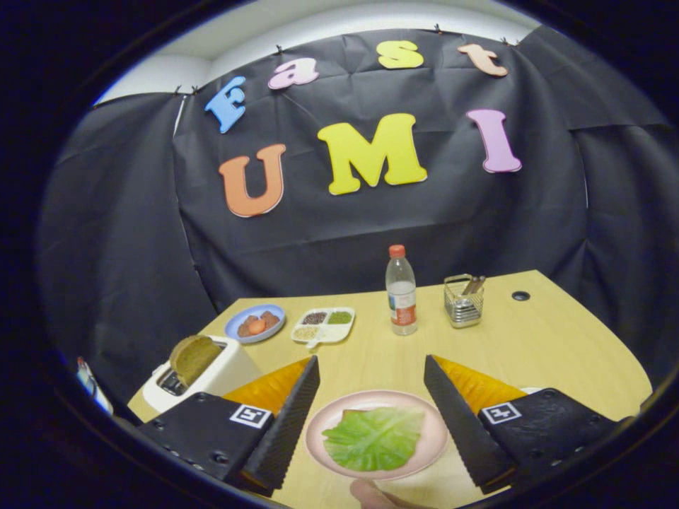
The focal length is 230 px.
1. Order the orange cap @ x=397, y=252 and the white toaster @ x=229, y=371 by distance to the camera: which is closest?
the white toaster
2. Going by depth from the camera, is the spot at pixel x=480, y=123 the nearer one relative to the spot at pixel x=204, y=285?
yes
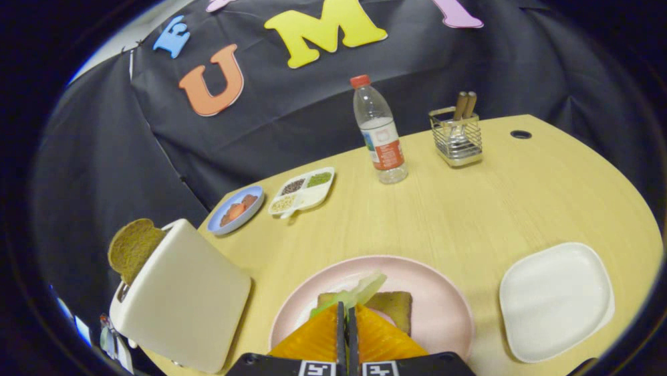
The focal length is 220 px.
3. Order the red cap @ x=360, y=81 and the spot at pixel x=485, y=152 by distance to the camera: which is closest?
the red cap @ x=360, y=81
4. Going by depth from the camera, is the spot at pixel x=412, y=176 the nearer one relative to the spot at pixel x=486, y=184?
no
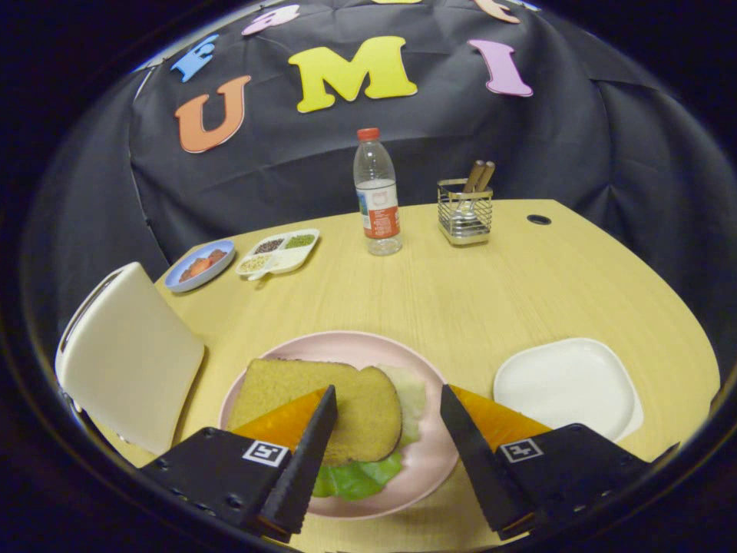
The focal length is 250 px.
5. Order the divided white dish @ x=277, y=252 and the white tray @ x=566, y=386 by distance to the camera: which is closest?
the white tray
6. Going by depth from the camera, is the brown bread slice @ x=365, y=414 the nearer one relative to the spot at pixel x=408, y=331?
yes
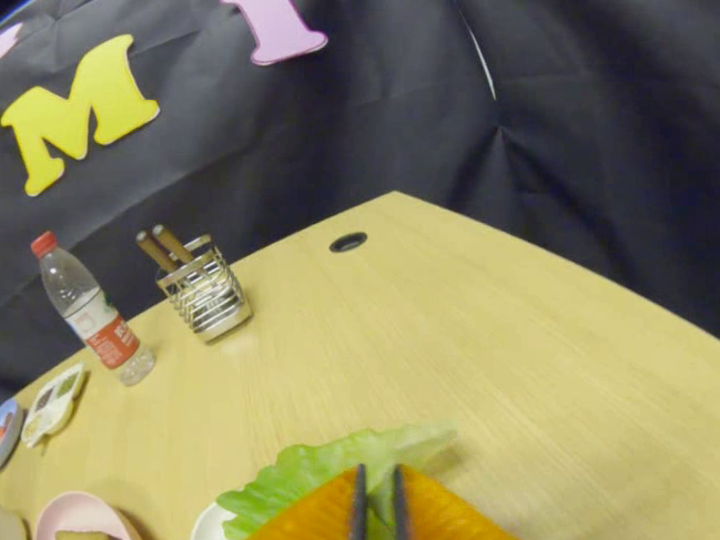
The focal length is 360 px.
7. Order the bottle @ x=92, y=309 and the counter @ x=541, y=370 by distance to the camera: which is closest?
the counter
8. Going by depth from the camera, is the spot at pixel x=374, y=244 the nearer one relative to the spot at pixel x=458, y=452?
no
